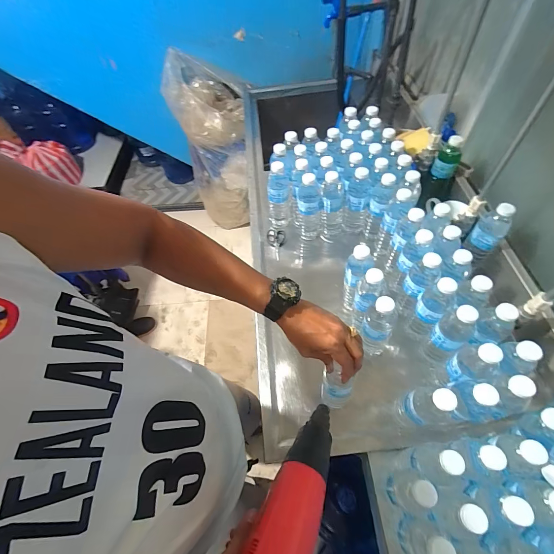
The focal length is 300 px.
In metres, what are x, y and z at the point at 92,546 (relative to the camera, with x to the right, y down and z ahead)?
(-0.148, 0.216, 0.243)

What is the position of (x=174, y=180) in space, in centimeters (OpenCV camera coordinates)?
(-77.7, -73.3, 229.0)

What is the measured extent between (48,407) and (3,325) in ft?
0.217

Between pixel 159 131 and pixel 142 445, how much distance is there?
5.511ft

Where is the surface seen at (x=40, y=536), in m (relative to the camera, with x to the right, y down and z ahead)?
(-0.160, 0.176, 0.205)

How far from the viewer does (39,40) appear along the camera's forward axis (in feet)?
4.460

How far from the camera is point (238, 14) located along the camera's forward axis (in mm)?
1262

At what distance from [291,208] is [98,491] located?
0.810 m

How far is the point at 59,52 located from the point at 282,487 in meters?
1.936

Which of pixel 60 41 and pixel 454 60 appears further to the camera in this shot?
pixel 60 41

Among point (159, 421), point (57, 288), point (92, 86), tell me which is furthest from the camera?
point (92, 86)

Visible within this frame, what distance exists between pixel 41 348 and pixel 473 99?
1.177m

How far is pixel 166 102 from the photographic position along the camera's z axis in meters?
1.439

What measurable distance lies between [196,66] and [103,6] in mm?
390

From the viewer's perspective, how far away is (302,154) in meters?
0.808

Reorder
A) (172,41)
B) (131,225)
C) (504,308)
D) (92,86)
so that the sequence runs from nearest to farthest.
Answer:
(131,225), (504,308), (172,41), (92,86)

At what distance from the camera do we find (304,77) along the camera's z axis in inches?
59.30

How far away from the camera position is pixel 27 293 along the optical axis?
0.223m

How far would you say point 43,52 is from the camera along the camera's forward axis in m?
1.401

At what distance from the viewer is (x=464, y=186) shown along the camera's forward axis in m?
0.841

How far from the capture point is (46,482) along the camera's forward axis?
8.47 inches

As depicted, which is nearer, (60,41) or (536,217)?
(536,217)

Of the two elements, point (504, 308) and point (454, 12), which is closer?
point (504, 308)
